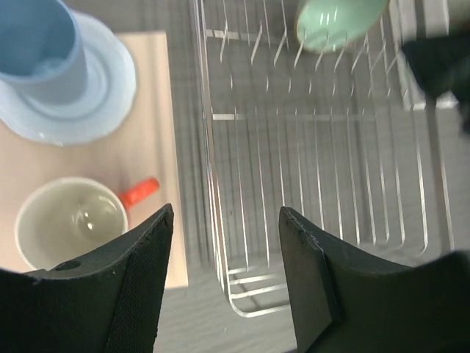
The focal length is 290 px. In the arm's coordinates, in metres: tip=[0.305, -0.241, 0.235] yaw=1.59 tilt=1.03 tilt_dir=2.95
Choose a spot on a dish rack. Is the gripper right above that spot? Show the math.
Dish rack: pixel (308, 184)
Where the gripper would land: (170, 212)
Offset right in the image ≈ 0.201 m
Offset up in the image ≈ 0.041 m
Image right, in the arm's axes = (cos(yaw), sin(yaw)) = (cos(1.59), sin(1.59)) = (-0.019, 1.000)
Image up, in the arm's axes = (-sin(yaw), cos(yaw)) = (-1.000, -0.019)
Move = offset right · image right + offset up · image up = 0.201 · (-0.019, 1.000) + 0.041 · (-1.000, -0.019) = (-0.045, 0.200) m
Goal = tip + move = (0.305, -0.241) + (-0.045, 0.200) = (0.260, -0.041) m
Distance to move = √((-0.045)² + 0.200²) = 0.205 m
Lined up (within 0.02 m)? 0.205 ≥ 0.02, so no
